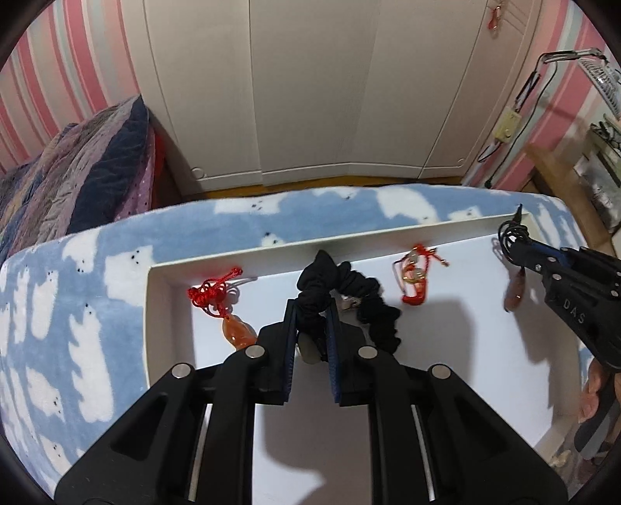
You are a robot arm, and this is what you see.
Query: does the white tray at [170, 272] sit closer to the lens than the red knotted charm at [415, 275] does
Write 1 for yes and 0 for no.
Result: 1
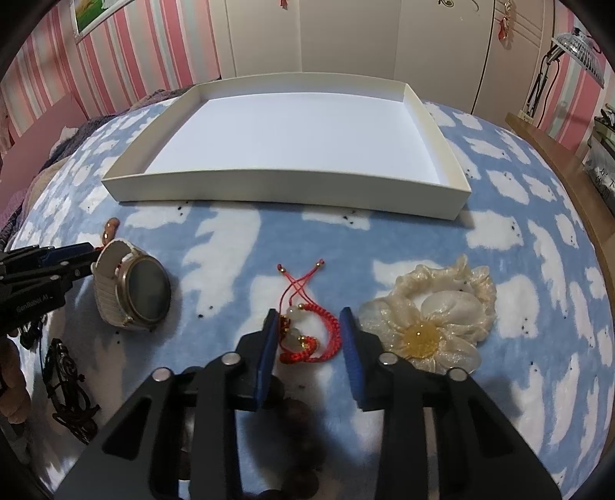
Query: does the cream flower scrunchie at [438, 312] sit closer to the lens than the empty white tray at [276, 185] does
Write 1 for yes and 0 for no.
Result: 1
